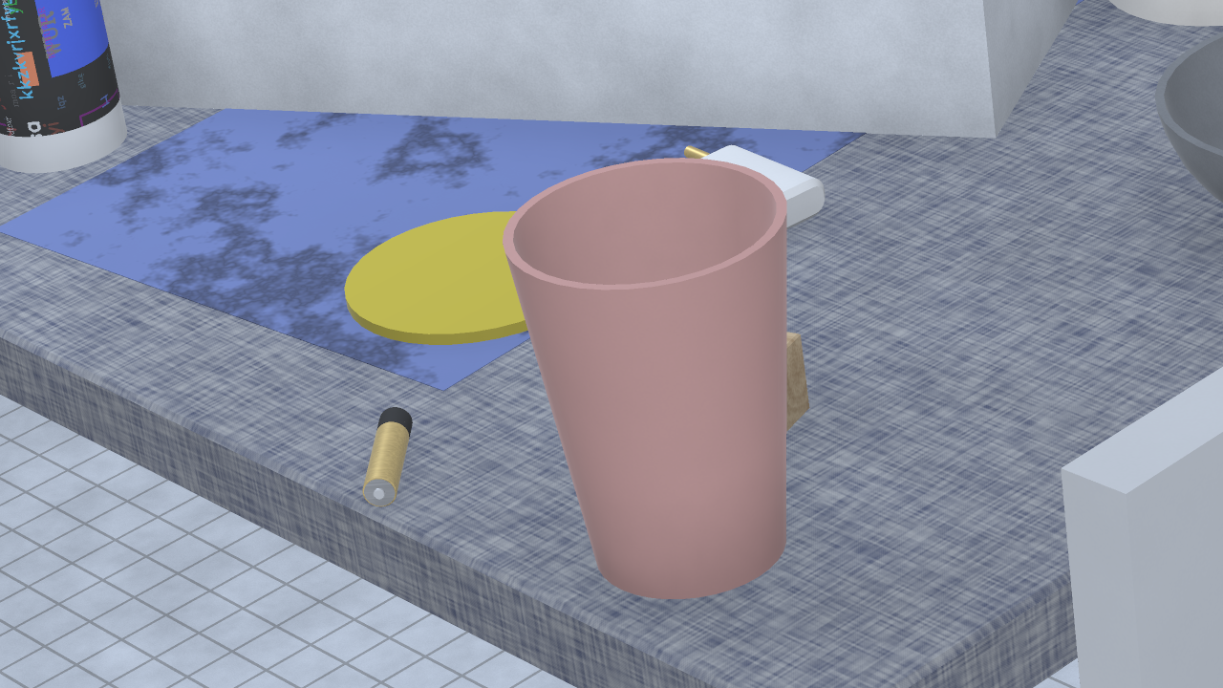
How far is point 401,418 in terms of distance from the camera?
1.194 meters

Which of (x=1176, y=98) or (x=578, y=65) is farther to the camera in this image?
(x=578, y=65)

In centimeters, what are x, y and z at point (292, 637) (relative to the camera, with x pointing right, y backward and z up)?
(-22.1, -265.0, -20.4)

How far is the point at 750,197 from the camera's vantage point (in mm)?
1090

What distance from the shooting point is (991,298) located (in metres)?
1.232

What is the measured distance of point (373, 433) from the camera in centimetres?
120.7

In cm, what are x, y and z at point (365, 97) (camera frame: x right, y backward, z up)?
(-9.2, -142.1, 9.2)

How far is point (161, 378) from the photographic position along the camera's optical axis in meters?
1.259

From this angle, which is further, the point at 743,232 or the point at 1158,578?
the point at 743,232

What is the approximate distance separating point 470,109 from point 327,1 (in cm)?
6.6

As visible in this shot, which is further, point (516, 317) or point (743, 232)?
point (516, 317)

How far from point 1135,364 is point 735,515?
0.165 metres

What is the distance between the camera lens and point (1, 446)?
2.953 metres

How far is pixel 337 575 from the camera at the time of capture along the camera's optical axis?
271.5 centimetres

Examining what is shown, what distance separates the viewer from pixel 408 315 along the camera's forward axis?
1.266 metres

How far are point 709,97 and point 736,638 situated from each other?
13.40 inches

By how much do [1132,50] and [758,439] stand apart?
366 millimetres
